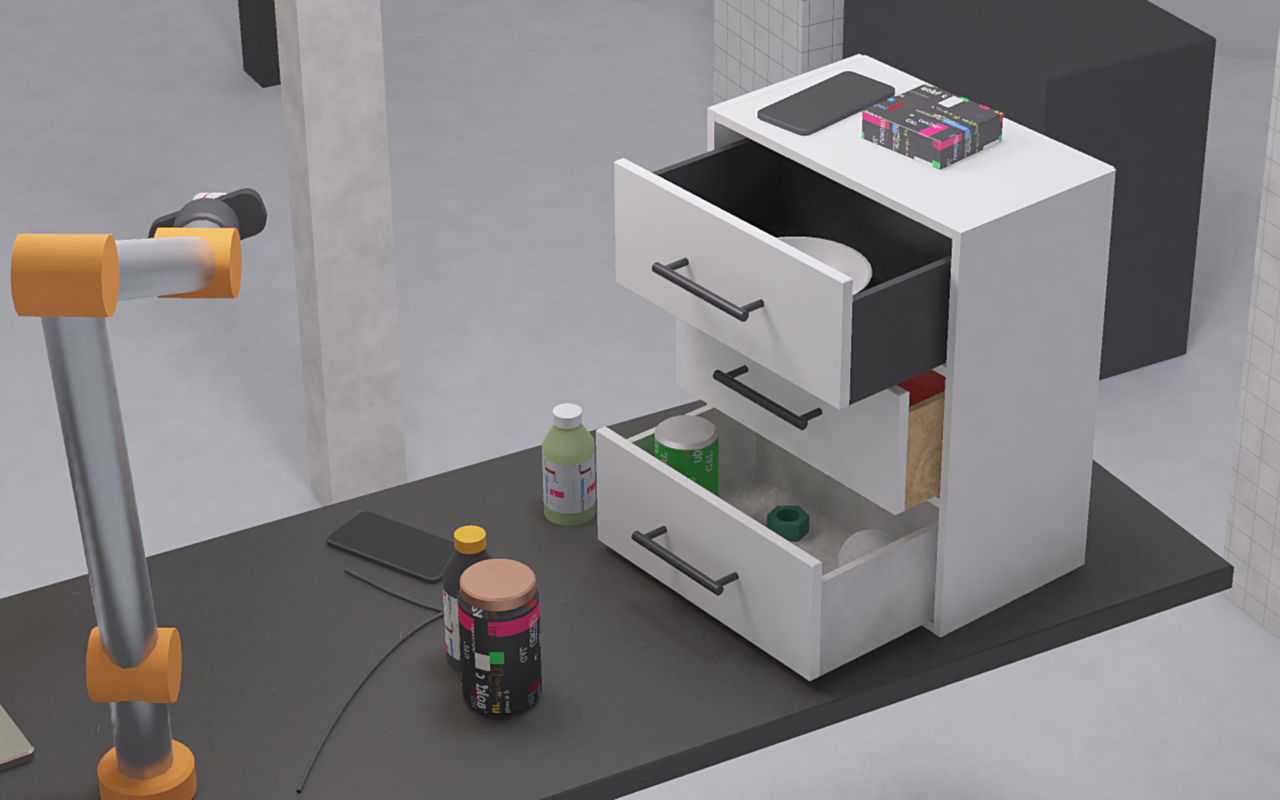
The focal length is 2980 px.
Compute the depth of the box at (932, 126) in camera coordinates.
=> 2.86 m
Can you tell how far the spot at (897, 399) is from the camera?
=> 2.80 m
What is the Euclidean distance between the nut at (788, 522) and the spot at (61, 565)?
=> 1.73 m
As seen in the photo, which lies farther from the camera: the spot at (928, 505) or the spot at (61, 565)?
=> The spot at (61, 565)
Tell me the distance from the viewpoint to the nut at (788, 522).
=> 3.08 m
Give the 3D distance separating the bottle at (568, 468) and the box at (932, 126).
=> 0.55 m
Please determine how far apart the spot at (1086, 34) and the spot at (897, 399) are.
=> 2.06 m
